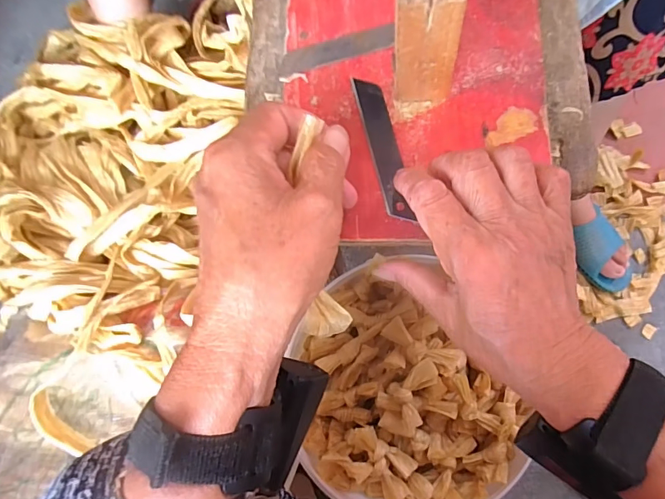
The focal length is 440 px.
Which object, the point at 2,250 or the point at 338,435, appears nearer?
the point at 338,435

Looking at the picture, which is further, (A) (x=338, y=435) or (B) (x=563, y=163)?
(A) (x=338, y=435)

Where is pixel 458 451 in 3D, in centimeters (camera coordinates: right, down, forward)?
(12.4, 19.8, 39.6)

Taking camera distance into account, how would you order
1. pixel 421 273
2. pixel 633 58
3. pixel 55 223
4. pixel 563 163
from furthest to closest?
pixel 55 223, pixel 633 58, pixel 563 163, pixel 421 273

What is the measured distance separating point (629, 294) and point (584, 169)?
0.51 meters

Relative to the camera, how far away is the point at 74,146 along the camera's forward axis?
74.2 cm

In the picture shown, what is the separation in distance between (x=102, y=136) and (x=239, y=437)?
687 mm

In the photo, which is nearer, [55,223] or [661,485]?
[661,485]

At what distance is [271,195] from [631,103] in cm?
82.3

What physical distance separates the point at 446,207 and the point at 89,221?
623 mm

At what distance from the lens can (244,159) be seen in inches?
7.69

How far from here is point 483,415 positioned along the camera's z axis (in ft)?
1.26

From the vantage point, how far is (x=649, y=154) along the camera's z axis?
726 millimetres

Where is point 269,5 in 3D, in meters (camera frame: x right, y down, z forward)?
(-0.040, -0.168, 0.340)

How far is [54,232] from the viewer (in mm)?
696

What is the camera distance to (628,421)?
175 mm

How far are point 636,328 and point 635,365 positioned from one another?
21.89 inches

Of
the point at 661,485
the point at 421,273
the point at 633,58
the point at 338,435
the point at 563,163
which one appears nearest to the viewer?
the point at 661,485

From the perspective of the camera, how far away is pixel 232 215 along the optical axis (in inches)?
7.42

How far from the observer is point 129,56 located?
69.6cm

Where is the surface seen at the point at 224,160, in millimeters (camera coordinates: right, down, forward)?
(-42, -35, 196)

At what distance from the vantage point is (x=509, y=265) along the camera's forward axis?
7.81 inches

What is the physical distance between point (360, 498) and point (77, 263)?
1.668ft
